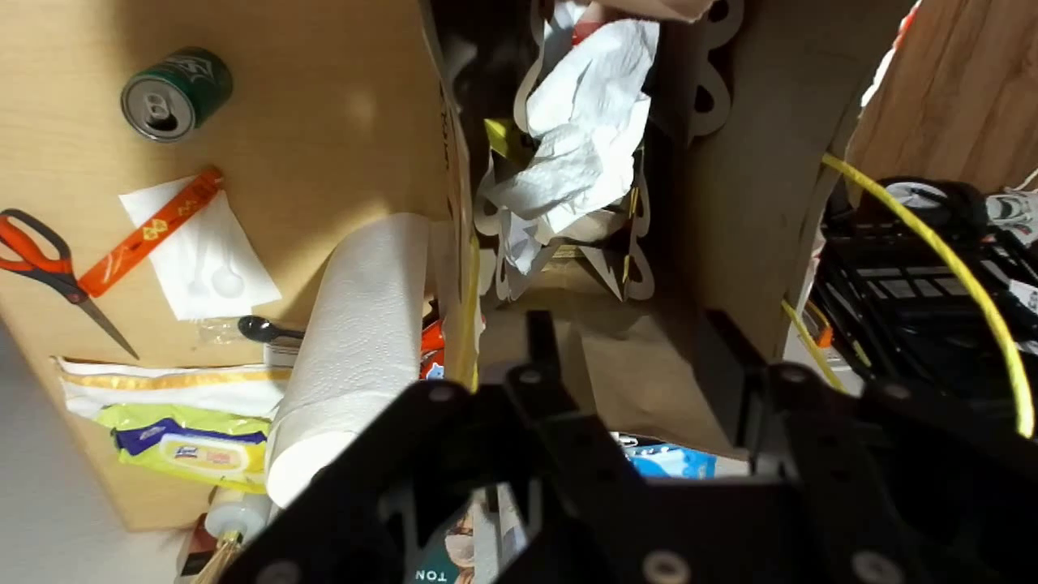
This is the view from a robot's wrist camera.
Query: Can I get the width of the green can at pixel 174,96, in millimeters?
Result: Roughly 60 mm.
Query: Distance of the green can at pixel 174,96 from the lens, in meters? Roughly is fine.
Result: Somewhere near 0.47 m.
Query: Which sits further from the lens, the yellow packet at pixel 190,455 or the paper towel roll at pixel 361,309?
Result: The yellow packet is farther.
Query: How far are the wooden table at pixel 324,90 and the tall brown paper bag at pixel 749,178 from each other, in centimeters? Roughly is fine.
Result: Around 42 cm, point to point.
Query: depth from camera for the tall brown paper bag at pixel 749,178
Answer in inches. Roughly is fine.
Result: Estimated at 13 in.
